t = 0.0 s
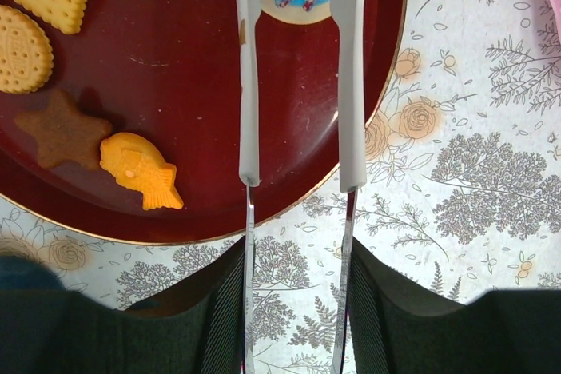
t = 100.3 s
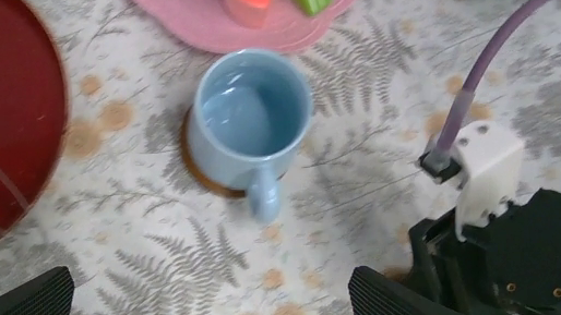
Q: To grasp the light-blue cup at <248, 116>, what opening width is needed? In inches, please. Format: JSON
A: {"value_in": 3.4}
